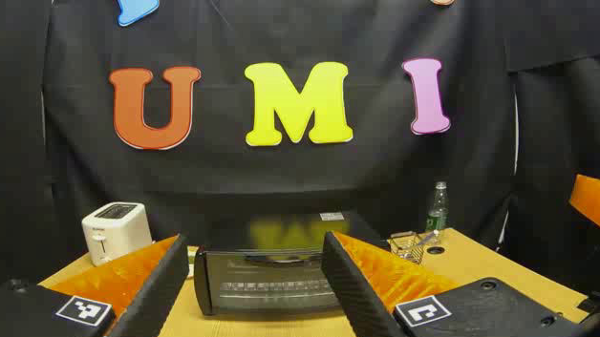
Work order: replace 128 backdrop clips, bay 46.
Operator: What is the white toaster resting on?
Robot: The white toaster is on the wooden table.
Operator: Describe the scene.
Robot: A robot gripper with orange pads and black-and-white markers reaches toward a light wooden table against a black cloth backdrop. On the table are a black oven, a white toaster, a small wire basket and a bottle. Large colourful letters hang on the backdrop.
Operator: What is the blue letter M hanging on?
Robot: The M is yellow, not blue, and it hangs on the black cloth backdrop.
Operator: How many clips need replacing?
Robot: The work order says 128 backdrop clips need replacing.
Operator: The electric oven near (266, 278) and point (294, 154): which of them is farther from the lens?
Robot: Point (294, 154).
